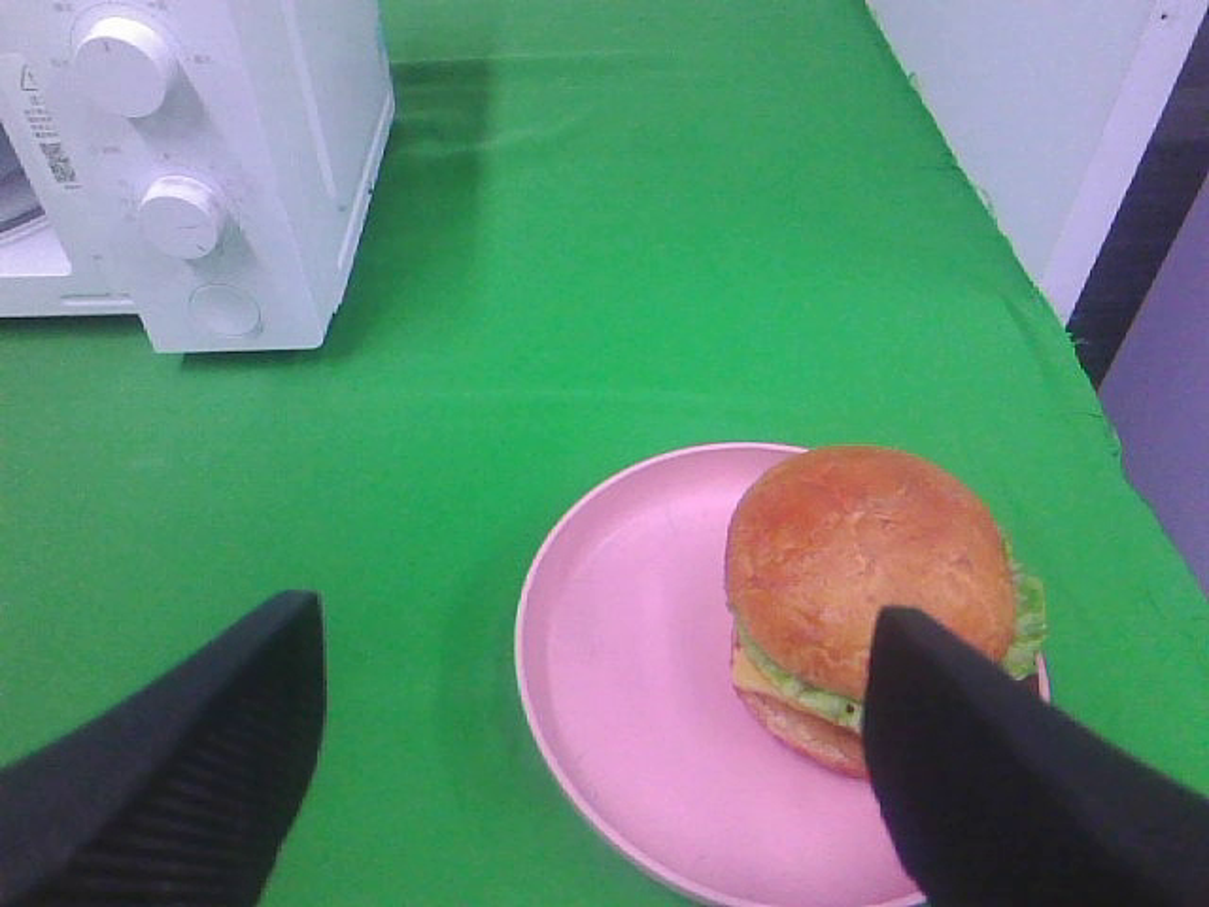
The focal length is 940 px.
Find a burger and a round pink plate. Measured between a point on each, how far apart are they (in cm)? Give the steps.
Burger: at (860, 565), depth ≈ 32.2 cm
Round pink plate: at (622, 660), depth ≈ 39.3 cm
Difference in the image plane ≈ 9.4 cm
Depth difference = 39.3 − 32.2 = 7.1 cm
Total distance = √(difference in the image plane² + depth difference²) = √(9.4² + 7.1²) = 11.8 cm
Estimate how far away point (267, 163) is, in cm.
45.1
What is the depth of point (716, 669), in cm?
39.0
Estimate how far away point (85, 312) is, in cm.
52.0
